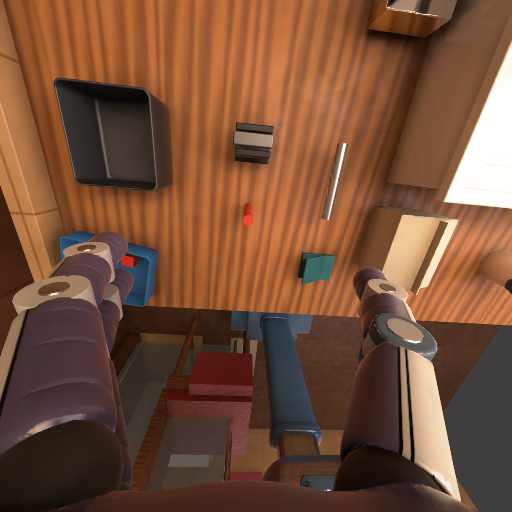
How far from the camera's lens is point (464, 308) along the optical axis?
536 mm

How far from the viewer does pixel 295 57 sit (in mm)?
331

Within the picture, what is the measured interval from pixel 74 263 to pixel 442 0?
0.487 meters

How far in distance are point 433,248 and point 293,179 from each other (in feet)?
0.847

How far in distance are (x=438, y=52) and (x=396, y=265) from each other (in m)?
0.322

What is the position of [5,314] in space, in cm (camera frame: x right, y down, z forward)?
(-88.5, 20.7, 75.3)

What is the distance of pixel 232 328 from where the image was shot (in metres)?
1.374

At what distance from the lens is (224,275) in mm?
476

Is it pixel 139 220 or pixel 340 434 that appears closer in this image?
pixel 139 220

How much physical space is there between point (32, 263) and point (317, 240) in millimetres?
549

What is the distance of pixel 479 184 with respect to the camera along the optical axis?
0.279 m

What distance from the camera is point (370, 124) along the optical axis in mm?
371

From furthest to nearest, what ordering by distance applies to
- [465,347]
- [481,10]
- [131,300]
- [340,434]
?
1. [340,434]
2. [465,347]
3. [131,300]
4. [481,10]

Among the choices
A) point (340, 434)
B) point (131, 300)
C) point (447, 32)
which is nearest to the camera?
point (447, 32)

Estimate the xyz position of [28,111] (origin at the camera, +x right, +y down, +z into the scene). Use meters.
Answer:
(-0.362, -0.230, 0.340)

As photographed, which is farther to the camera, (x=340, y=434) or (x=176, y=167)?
(x=340, y=434)

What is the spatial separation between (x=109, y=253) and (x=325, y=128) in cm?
39.8

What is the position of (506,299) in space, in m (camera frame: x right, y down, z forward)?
(0.623, 0.108, 0.530)

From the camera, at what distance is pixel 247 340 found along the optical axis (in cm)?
141.4

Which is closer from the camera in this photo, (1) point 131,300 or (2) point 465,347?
(1) point 131,300

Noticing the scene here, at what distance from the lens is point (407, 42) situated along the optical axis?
12.96 inches

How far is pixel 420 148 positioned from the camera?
13.10 inches

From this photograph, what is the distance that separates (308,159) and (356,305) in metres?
0.358
